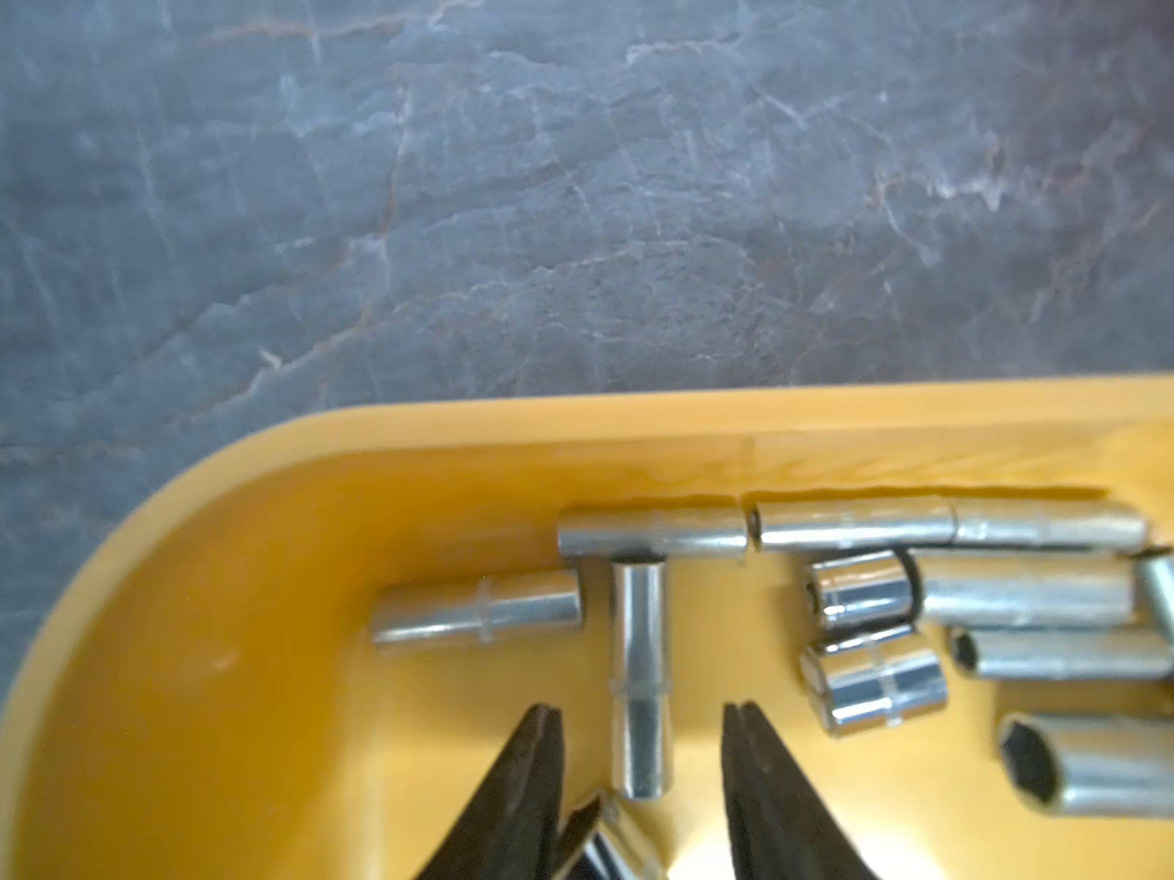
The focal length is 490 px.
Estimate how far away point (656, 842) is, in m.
0.119
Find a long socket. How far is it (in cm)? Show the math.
Position in the image: (642, 738)
Edge pixels: (612, 680), (670, 679)
Size in the image = sqrt((670 - 612)^2 + (680 - 679)^2) = 58 px
True size ≈ 1.3 cm
Depth = focal length * true size / size in the image = 490 * 1.3 / 58 = 11.0 cm
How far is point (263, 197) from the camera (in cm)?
13.8
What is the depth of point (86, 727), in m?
0.066
